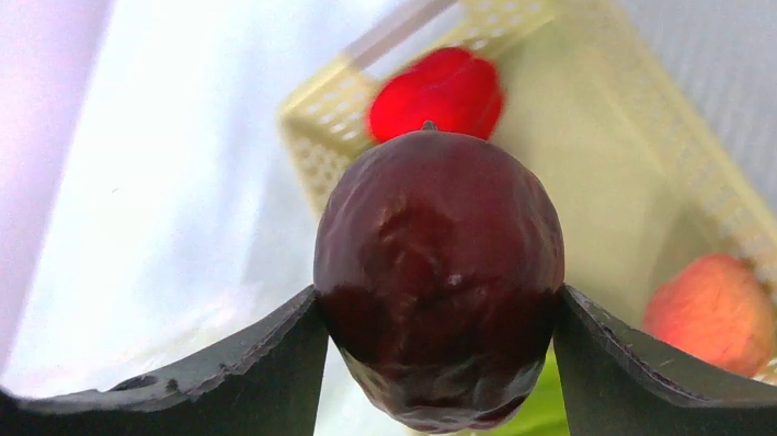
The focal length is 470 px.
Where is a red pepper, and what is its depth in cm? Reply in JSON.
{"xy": [445, 91], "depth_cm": 30.0}
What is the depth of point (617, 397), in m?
0.094
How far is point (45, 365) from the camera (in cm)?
47.9
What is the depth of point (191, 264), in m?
0.433
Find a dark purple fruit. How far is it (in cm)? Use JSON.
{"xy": [438, 245], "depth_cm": 10.8}
